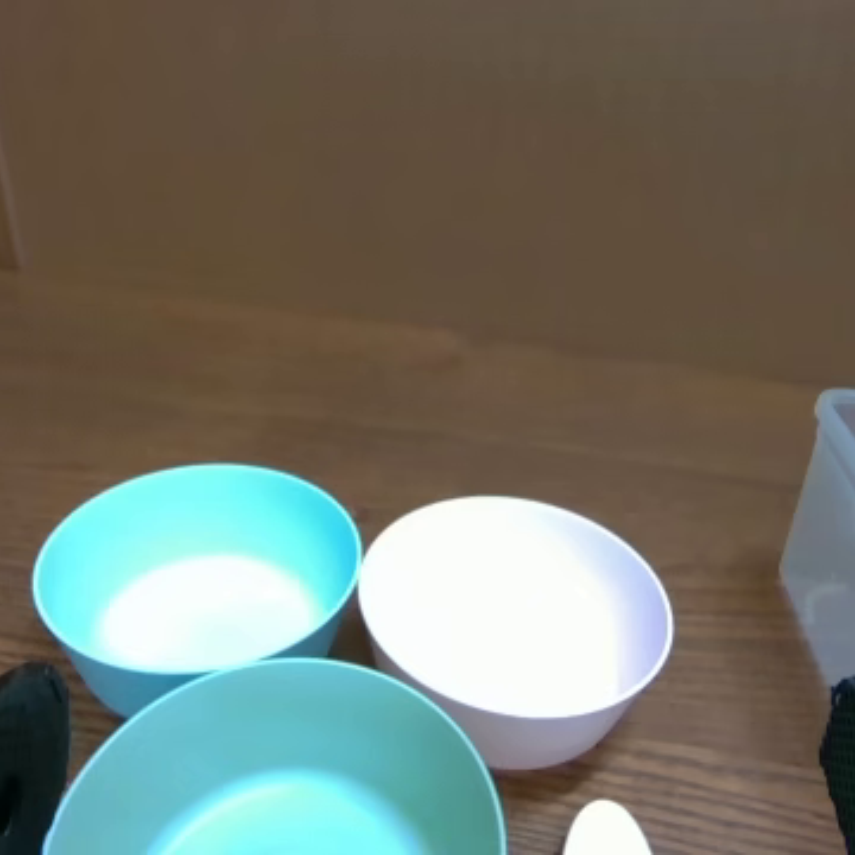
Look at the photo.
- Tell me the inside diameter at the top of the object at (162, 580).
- Around 11.7 cm.
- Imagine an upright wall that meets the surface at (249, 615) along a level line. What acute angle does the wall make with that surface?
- Around 89°.
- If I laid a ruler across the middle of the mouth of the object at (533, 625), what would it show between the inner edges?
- Around 11.5 cm.
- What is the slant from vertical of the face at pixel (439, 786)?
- Around 19°.
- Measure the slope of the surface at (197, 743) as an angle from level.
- Around 72°.
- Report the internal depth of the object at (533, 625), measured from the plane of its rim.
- Around 4.6 cm.
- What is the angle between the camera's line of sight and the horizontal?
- Around 30°.
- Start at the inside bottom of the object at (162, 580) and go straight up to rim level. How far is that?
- Around 4.6 cm.
